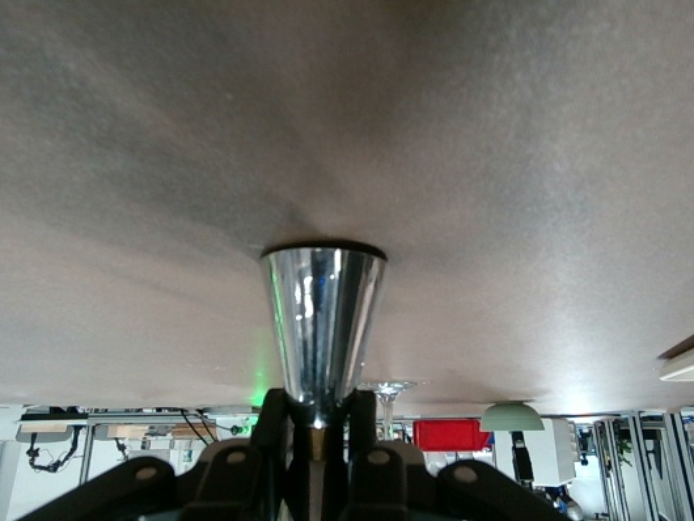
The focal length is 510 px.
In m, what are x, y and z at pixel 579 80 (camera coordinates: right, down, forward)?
(0.035, -0.027, 0.075)

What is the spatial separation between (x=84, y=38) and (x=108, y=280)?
122 millimetres

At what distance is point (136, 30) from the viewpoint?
0.212 ft

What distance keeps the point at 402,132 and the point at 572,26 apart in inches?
1.25

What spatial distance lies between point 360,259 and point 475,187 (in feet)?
0.138

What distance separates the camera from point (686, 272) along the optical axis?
0.172 metres

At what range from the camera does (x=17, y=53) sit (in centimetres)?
6.8

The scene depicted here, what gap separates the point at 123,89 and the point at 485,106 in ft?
0.184

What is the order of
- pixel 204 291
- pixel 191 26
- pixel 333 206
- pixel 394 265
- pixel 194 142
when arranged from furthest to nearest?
pixel 204 291 → pixel 394 265 → pixel 333 206 → pixel 194 142 → pixel 191 26

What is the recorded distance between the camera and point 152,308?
8.35 inches

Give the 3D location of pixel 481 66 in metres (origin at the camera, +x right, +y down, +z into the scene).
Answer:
(0.019, -0.028, 0.072)

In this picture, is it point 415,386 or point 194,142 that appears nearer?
point 194,142

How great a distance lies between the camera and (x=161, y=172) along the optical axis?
101 mm

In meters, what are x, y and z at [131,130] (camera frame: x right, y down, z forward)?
(-0.037, -0.022, 0.086)

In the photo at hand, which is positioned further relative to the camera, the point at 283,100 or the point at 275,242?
the point at 275,242

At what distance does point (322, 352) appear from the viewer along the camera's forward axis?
141 millimetres

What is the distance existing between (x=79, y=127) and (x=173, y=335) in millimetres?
204

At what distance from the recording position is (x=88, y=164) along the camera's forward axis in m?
0.097

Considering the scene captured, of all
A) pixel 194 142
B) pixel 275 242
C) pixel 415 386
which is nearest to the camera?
pixel 194 142

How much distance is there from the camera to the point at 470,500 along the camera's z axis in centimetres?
10.3

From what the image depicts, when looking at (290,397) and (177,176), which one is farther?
(290,397)

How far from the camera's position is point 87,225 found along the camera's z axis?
127 mm

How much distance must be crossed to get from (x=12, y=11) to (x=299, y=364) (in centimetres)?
10.6
